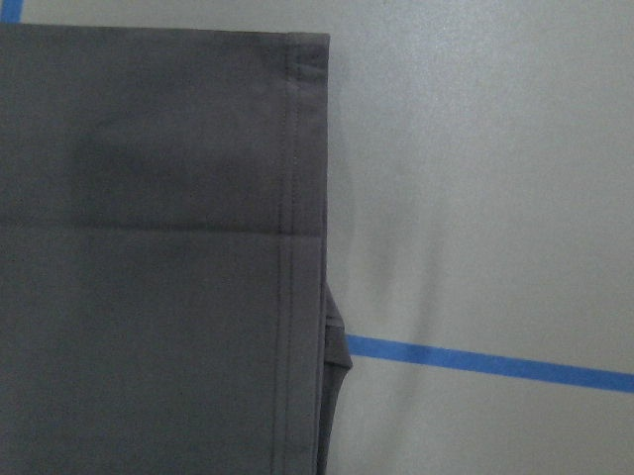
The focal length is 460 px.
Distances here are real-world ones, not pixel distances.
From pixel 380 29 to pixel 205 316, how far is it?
17.1 cm

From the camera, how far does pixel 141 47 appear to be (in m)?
0.23

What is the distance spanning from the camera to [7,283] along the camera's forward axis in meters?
0.22

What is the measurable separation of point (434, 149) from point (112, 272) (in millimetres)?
173

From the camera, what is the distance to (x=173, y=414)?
0.23 m

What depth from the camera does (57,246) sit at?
22.4 centimetres

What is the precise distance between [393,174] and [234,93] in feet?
0.30

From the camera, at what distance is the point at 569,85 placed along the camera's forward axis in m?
0.24

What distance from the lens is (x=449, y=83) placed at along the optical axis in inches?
9.37

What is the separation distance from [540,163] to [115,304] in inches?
8.98

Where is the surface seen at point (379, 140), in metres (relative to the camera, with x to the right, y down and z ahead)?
(0.032, -0.049, 0.235)

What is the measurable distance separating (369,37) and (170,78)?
0.10 metres

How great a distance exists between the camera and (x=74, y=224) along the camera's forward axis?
0.23 meters

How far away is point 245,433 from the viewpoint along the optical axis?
22.7cm

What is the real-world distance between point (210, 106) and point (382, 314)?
5.35 inches

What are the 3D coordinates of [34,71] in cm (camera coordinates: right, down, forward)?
(-14.1, -8.2, 22.6)

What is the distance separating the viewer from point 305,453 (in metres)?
0.23

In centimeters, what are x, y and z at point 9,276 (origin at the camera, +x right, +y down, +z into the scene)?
(-15.1, 2.0, 22.3)
